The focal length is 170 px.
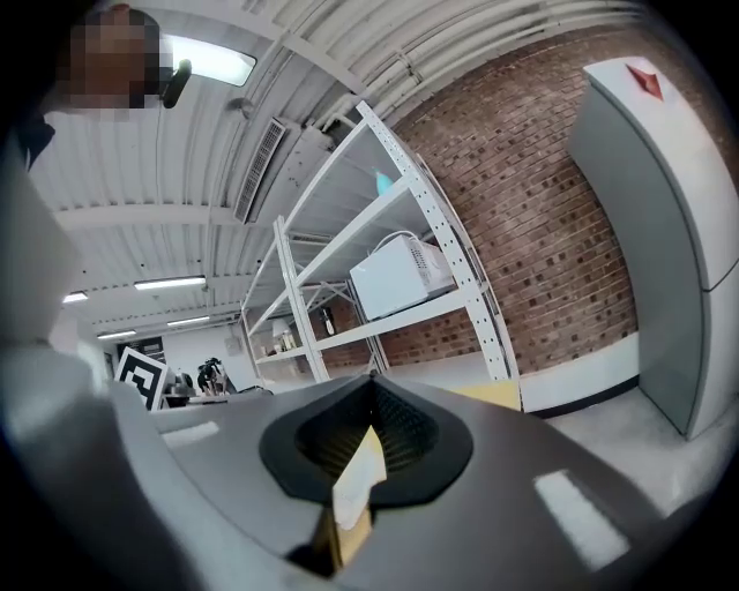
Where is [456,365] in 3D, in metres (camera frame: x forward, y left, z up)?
(0.926, -0.485, -0.448)

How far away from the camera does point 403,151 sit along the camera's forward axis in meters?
0.516

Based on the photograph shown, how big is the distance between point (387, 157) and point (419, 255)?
2.172 ft

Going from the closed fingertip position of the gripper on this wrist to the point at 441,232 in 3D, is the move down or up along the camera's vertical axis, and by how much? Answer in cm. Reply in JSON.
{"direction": "up", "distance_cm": 22.1}

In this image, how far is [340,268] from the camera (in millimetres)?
1087

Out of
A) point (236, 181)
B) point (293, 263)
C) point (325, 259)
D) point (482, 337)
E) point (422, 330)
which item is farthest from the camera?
point (236, 181)

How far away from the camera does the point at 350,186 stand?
98.2cm

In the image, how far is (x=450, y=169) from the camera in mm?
993

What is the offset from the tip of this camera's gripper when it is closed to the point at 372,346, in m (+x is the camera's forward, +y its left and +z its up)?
(1.332, 0.010, -0.436)

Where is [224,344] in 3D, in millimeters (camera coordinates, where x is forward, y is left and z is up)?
(4577, 4956, -1825)

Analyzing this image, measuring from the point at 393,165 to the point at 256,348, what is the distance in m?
2.883

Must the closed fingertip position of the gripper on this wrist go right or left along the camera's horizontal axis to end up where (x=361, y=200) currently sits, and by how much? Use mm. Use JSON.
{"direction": "left", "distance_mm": 82}

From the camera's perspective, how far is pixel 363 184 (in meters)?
1.002

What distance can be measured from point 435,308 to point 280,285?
6.831ft

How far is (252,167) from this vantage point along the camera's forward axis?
3.894 ft

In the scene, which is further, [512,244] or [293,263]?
[293,263]

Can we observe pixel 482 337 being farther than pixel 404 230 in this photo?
No

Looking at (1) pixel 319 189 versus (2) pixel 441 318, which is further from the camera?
(2) pixel 441 318

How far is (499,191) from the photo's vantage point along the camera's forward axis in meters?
0.838

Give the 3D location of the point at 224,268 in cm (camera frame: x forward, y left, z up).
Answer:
(275.8, 290.7, 41.1)

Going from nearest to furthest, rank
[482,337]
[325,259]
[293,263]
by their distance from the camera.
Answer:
[482,337] < [325,259] < [293,263]

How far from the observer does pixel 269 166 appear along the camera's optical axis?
1.244m

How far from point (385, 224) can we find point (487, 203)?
69.8 centimetres

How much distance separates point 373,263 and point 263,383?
2.743m

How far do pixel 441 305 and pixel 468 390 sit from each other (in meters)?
0.271

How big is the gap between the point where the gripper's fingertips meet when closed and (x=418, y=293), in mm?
495

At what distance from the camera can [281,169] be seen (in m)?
1.271
